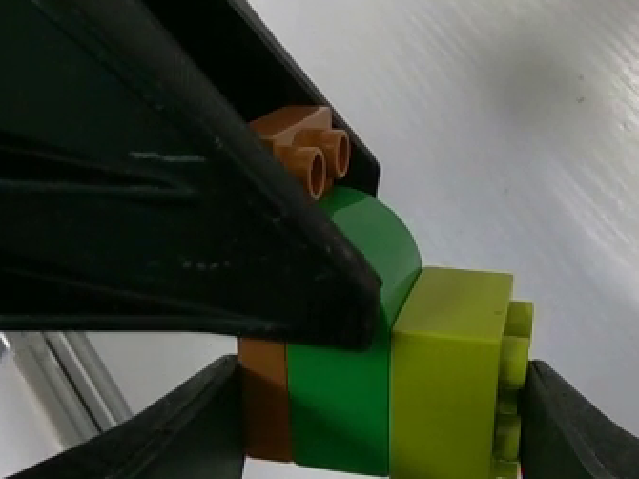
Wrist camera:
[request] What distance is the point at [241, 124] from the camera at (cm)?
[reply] The depth is 10.9 cm.
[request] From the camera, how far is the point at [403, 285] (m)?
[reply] Close to 0.139 m.
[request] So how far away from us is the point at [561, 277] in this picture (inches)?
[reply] 9.3 in from the camera.
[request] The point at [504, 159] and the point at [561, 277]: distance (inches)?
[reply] Best guess: 1.7 in.
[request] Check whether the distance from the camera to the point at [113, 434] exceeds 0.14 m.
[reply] No.
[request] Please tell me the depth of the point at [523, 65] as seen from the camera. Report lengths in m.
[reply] The depth is 0.242 m.
